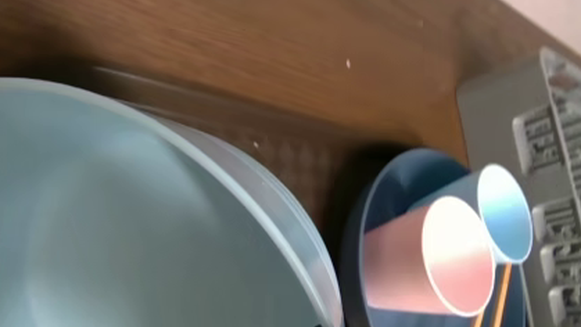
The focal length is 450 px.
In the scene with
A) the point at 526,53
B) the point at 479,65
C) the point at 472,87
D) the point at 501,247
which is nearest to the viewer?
the point at 501,247

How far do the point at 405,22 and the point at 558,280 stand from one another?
0.31 m

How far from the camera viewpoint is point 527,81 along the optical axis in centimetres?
44.5

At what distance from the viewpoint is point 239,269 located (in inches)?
5.15

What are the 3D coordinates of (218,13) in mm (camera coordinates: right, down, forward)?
(-52, -111, 346)

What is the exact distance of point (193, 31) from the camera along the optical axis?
328 mm

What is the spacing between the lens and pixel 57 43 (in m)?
0.27

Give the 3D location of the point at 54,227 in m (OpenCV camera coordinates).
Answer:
(-0.068, 0.019, 0.137)

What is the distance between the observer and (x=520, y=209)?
349 mm

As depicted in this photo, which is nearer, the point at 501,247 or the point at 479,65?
the point at 501,247

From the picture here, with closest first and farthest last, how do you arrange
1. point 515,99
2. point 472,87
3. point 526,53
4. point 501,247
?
1. point 501,247
2. point 515,99
3. point 472,87
4. point 526,53

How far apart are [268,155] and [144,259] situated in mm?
191

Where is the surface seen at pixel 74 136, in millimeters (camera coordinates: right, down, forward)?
(-55, -7, 121)

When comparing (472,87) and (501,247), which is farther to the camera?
(472,87)

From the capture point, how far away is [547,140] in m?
0.42

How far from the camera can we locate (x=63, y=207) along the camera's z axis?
0.14 metres

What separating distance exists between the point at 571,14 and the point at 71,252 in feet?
2.70

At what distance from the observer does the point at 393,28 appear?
1.561ft

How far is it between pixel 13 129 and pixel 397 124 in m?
0.36

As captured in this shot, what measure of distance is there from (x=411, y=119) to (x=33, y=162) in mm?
373

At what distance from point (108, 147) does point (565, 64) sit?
1.690ft

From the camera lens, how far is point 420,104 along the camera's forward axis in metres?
0.46

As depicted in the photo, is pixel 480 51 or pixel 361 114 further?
pixel 480 51
